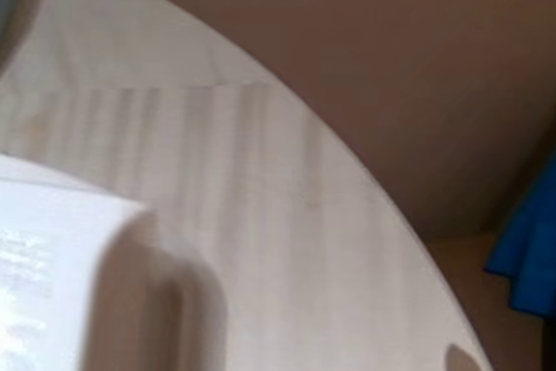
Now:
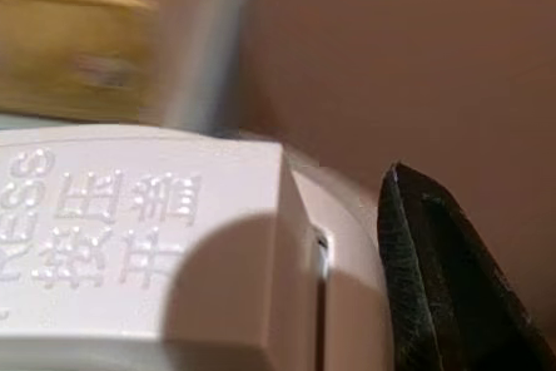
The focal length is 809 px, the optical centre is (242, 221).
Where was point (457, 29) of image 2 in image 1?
out of view
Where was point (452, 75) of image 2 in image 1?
out of view
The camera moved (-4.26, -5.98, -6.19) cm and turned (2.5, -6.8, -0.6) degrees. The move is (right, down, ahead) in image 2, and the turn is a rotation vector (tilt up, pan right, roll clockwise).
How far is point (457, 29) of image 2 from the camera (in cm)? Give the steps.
Match in image 1: out of view, so can't triangulate
Estimated depth ~ 45.3 cm
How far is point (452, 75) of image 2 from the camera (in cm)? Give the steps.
Match in image 1: out of view, so can't triangulate
Estimated depth ~ 48.2 cm
